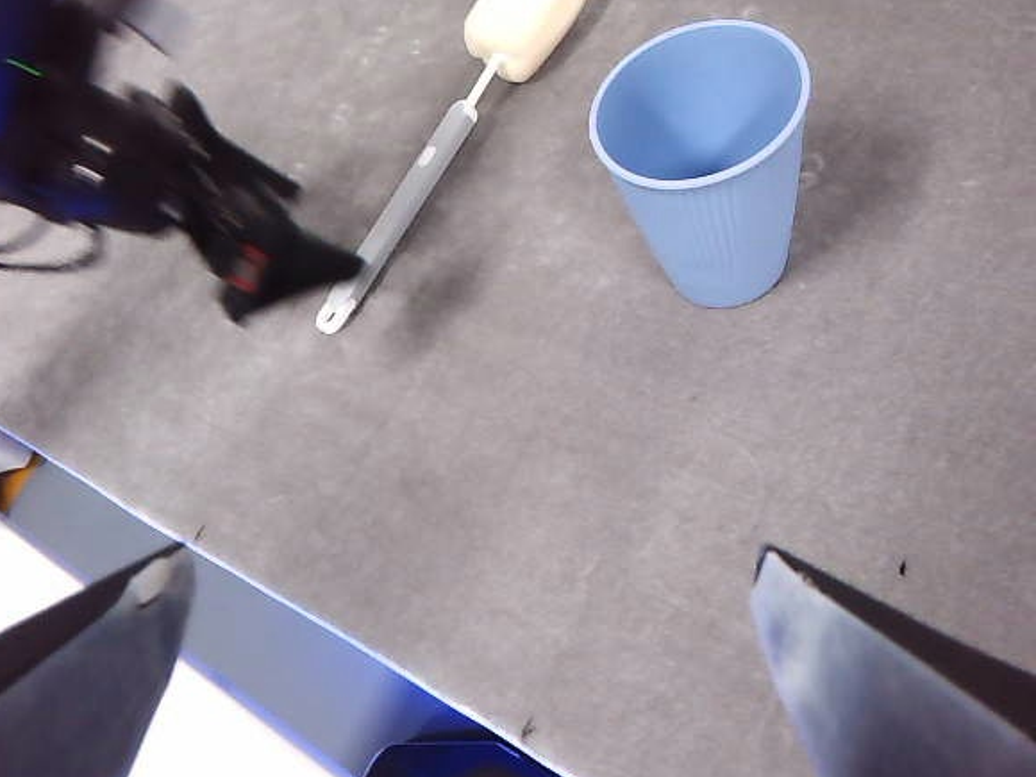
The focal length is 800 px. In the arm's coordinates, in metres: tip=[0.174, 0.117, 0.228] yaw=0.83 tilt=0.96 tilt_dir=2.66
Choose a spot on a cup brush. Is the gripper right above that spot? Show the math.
Cup brush: pixel (431, 167)
Where the gripper would land: (666, 755)
Gap right in the image: about -0.102 m
Gap up in the image: about 0.335 m
Image right, in the arm's axes = (cos(yaw), sin(yaw)) = (cos(0.83), sin(0.83)) = (0.675, 0.738)
Image up, in the arm's axes = (-sin(yaw), cos(yaw)) = (-0.738, 0.675)
Move = gap right * image right + gap up * image up = -0.102 * (0.675, 0.738) + 0.335 * (-0.738, 0.675) = (-0.316, 0.151) m
Goal = tip + move = (0.174, 0.117) + (-0.316, 0.151) = (-0.142, 0.268) m
Distance to move = sqrt((-0.316)^2 + 0.151^2) = 0.350 m
Lined up (within 0.02 m)? 0.350 >= 0.02, so no
